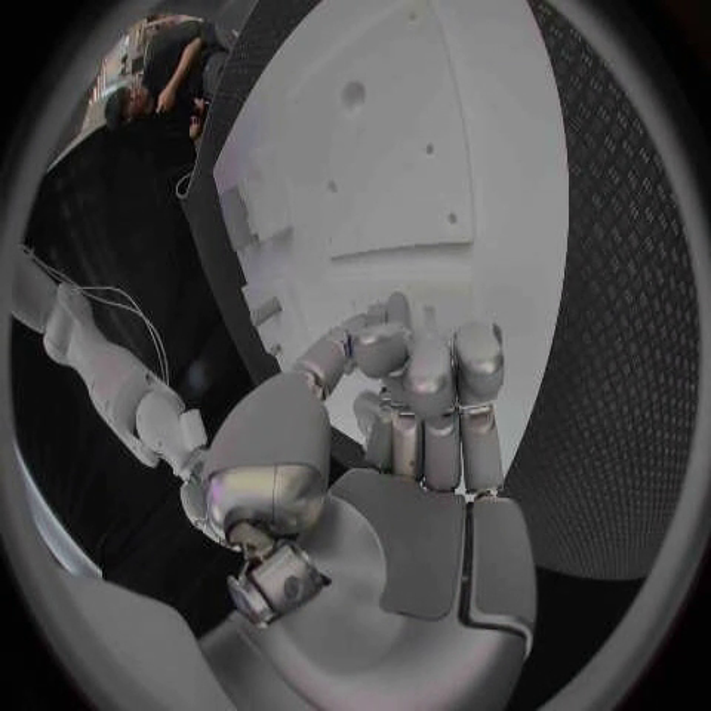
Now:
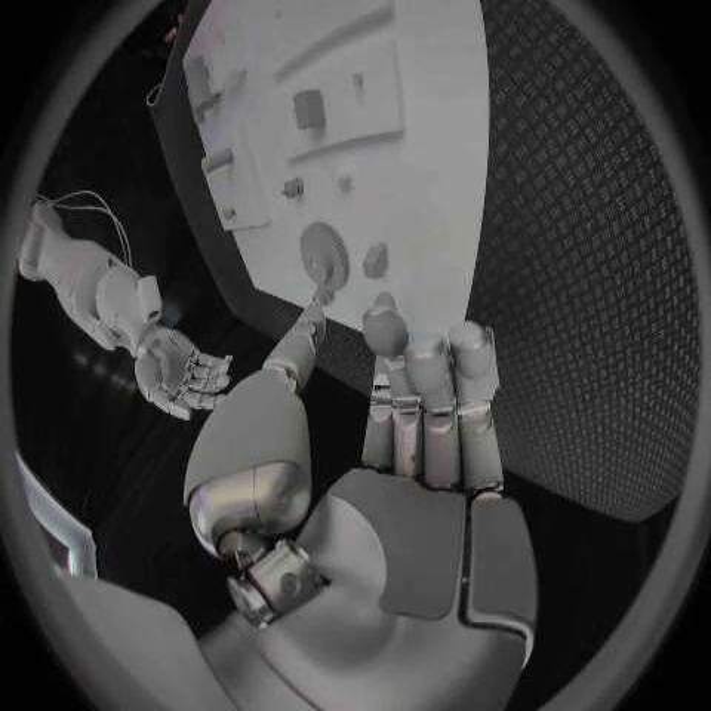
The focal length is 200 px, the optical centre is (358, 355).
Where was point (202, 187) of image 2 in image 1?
[238, 299]
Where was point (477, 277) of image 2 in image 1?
[514, 457]
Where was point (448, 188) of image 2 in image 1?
[499, 407]
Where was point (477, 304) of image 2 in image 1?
[512, 472]
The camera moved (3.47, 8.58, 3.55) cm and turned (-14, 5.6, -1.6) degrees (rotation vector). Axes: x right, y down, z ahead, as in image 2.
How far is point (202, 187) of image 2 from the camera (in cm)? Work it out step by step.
In image 1: (238, 299)
Lens distortion: too large to triangulate
Depth ≈ 27.6 cm
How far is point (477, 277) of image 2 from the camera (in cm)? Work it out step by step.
In image 1: (514, 457)
Lens distortion: too large to triangulate
Depth ≈ 12.8 cm
